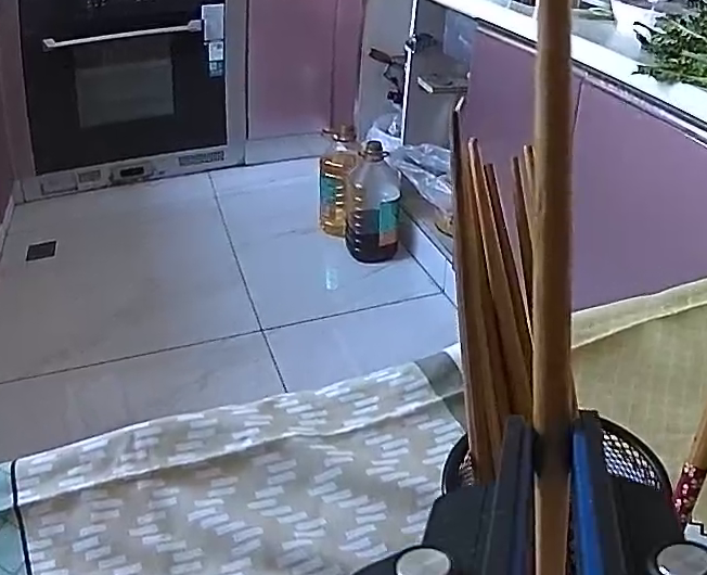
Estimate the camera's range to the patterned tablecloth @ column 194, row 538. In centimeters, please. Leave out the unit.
33
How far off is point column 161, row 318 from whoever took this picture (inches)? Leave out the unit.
68
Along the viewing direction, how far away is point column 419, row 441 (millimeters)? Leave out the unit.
385
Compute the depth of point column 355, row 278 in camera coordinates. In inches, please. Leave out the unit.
74
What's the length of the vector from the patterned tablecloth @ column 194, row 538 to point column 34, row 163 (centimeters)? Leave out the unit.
225
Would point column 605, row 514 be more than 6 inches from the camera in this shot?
No.
